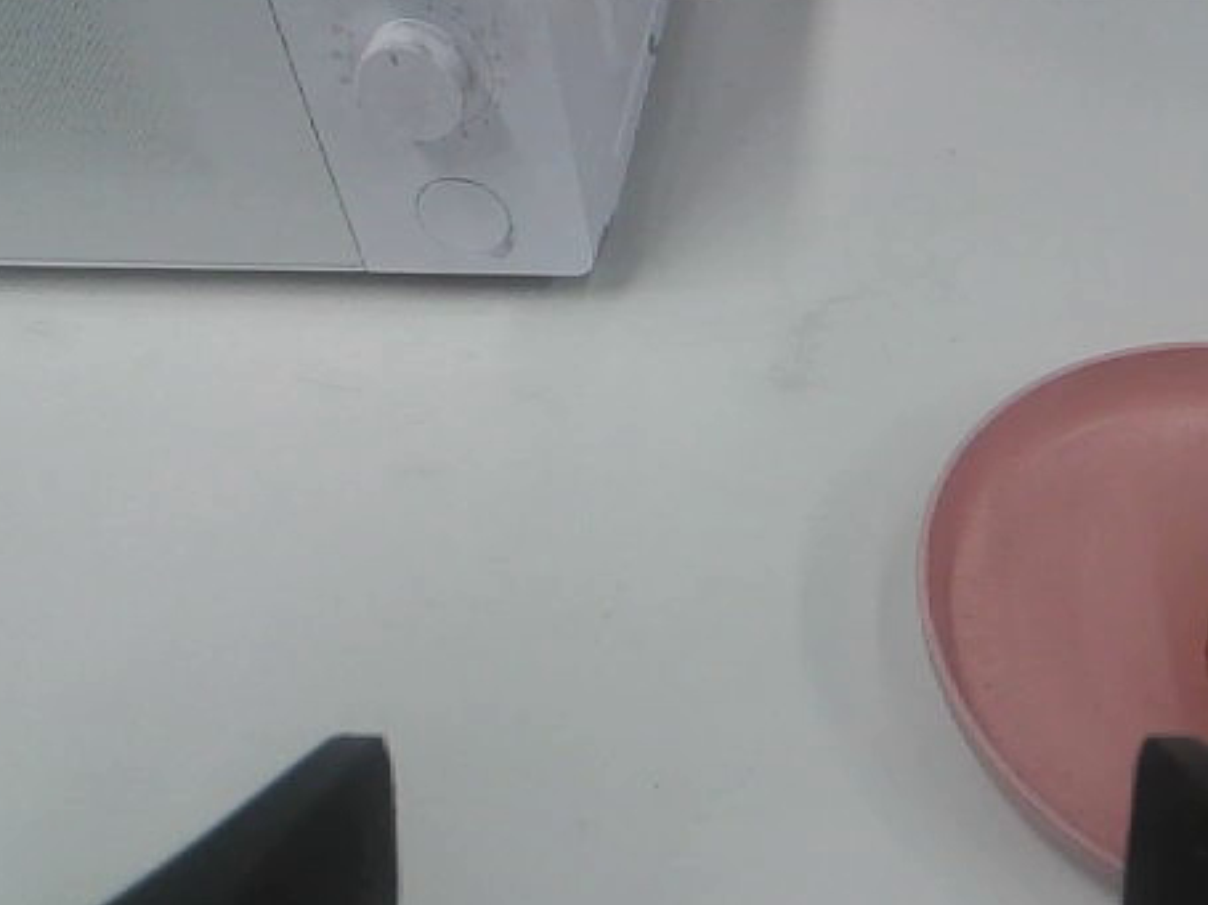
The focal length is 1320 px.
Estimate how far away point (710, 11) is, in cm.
69.0
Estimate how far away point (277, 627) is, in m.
0.435
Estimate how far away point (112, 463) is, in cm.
49.1
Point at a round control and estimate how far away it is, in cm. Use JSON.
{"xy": [412, 70], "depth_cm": 44.1}
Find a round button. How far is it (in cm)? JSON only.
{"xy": [460, 213], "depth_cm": 50.7}
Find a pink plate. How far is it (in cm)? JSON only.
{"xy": [1087, 513], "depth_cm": 43.7}
